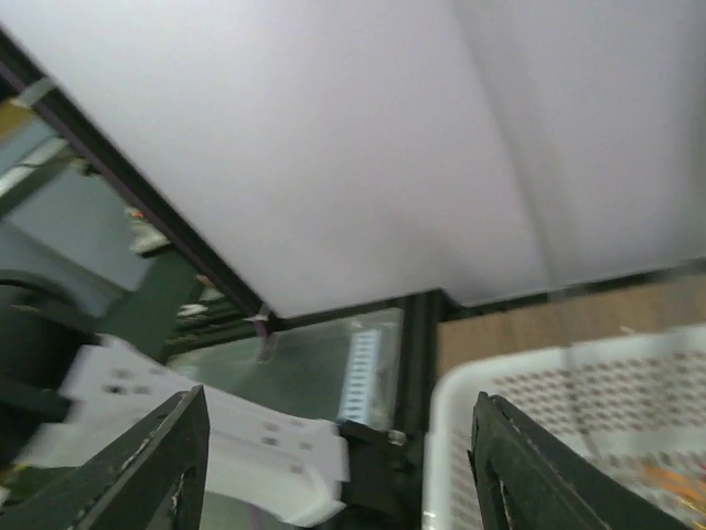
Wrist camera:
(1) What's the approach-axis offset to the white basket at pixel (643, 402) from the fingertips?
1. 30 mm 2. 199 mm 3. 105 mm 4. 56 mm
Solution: 2
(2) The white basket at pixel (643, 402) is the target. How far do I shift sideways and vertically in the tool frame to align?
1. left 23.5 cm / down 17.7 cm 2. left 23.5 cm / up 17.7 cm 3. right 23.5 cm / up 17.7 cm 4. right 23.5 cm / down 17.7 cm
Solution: 4
